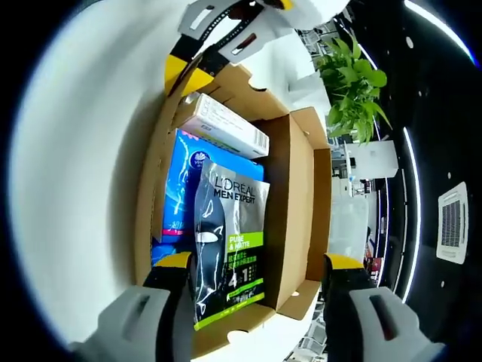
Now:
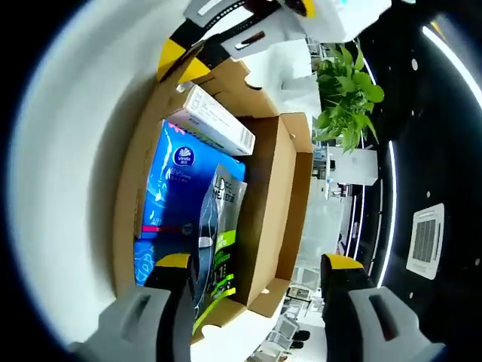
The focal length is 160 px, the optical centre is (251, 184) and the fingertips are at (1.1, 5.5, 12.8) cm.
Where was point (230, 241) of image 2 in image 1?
[256, 243]
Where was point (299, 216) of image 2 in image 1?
[324, 215]
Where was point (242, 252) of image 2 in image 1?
[270, 255]
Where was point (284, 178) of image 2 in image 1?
[303, 175]
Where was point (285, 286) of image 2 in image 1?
[315, 287]
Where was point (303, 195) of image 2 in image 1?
[326, 193]
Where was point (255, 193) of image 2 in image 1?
[276, 193]
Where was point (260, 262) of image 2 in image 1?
[288, 264]
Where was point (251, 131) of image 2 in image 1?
[265, 133]
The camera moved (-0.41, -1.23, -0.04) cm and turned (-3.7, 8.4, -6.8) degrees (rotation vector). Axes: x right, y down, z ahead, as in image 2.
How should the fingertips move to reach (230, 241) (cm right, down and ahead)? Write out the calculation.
In image 1: (256, 243)
Lens distortion: small
Corrected for the turn = (256, 243) rotated by (3.7, -8.4, 6.8) degrees = (226, 231)
Parallax in y = 231 - 241 = -10 px
Pixels from centre = 231 - 184 = 47 px
Depth = (focal length × move down - pixels from centre × move ahead) / parallax = (160 × (-1.23) - 47 × (-0.04)) / (-10) = (-196.8 - (-1.88)) / (-10) = -194.92 / (-10) = 19.5 cm
Right of the camera ≈ -2.6 cm
Down from the camera ≈ 7.4 cm
From the fingertips = (right, down, depth) - fingertips = (-2.6, 7.4, 19.5) - (1.1, 5.5, 12.8) = (-3.7, 1.9, 6.7) cm
Between the fingers? no
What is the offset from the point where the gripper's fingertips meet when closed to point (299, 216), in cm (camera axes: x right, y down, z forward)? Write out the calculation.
In image 1: (324, 215)
Lens distortion: small
Corrected for the turn = (324, 215) rotated by (3.7, -8.4, 6.8) degrees = (293, 210)
Parallax in x = 293 - 299 = -6 px, too small to triangulate
Depth ≈ 33.3 cm
Right of the camera ≈ 10.5 cm
Down from the camera ≈ 7.2 cm
From the fingertips = (right, down, depth) - fingertips = (10.5, 7.2, 33.3) - (1.1, 5.5, 12.8) = (9.4, 1.7, 20.5) cm
Between the fingers? no
